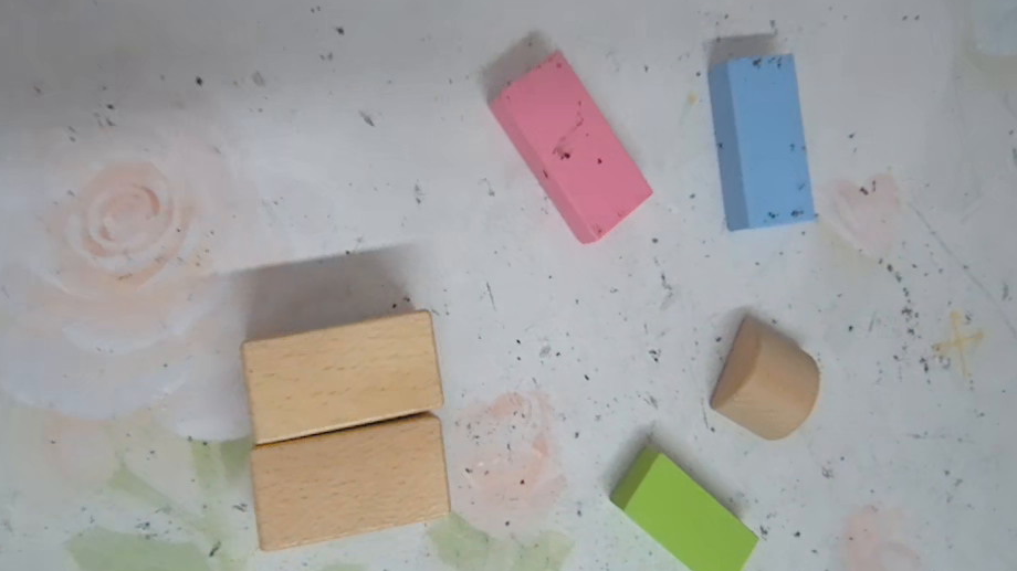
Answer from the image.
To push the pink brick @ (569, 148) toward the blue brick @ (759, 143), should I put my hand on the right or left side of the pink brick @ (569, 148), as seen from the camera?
left

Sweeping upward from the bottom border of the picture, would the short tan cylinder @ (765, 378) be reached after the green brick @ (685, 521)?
yes

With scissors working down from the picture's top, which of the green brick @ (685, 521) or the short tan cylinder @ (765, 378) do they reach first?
the short tan cylinder

